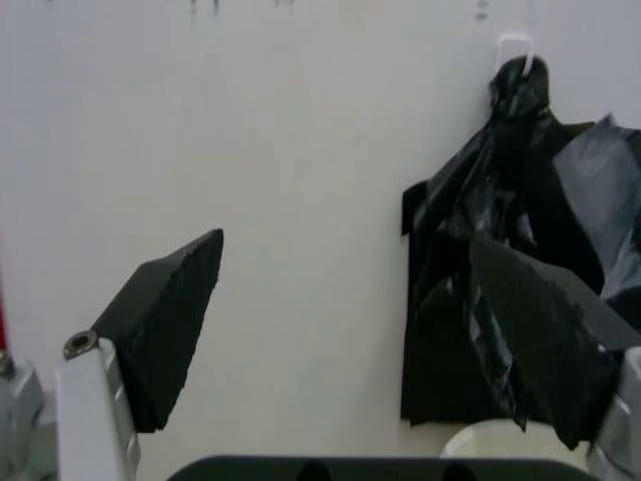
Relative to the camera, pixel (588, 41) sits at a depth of 48.1 centimetres.
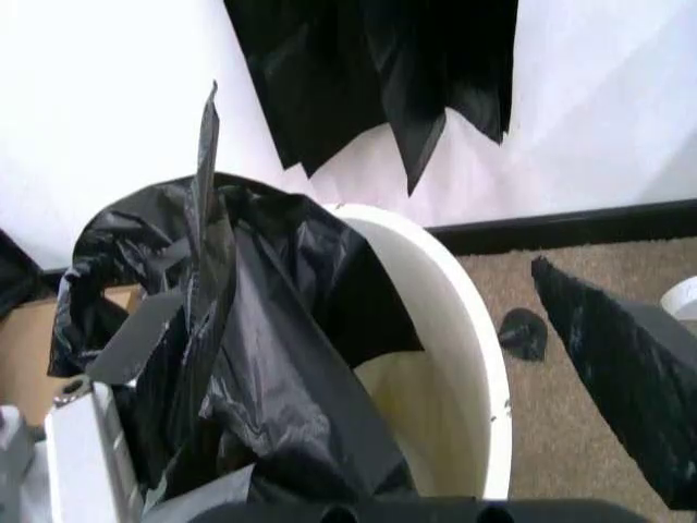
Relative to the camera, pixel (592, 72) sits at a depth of 39.7 centimetres.
